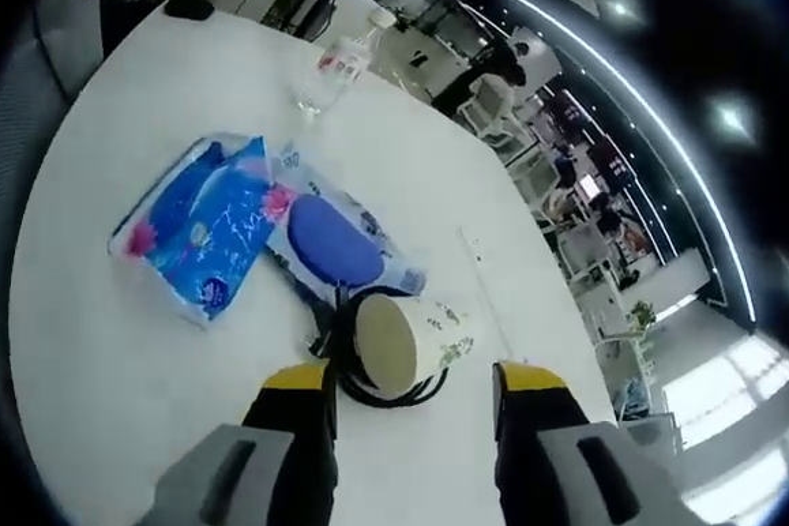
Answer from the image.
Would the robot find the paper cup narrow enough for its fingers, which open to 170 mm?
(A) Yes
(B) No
A

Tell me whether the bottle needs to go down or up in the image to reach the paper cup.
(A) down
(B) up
A

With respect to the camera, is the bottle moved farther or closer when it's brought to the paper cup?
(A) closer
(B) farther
A

